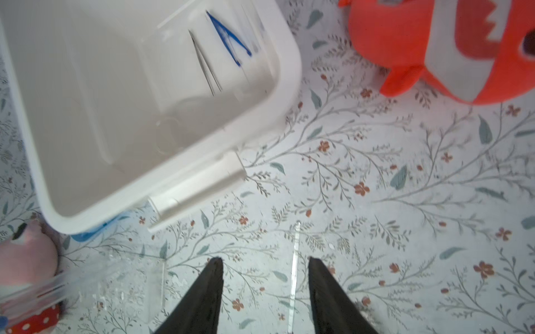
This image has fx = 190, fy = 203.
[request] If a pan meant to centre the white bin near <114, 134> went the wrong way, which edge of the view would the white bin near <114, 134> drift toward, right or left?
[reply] left
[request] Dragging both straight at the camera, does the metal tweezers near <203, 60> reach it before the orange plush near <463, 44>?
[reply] no
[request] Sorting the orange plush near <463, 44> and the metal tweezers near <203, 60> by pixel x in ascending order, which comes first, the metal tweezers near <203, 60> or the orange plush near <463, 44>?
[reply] the metal tweezers
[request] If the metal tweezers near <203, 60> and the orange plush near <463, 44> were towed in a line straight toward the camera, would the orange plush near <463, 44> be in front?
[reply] yes
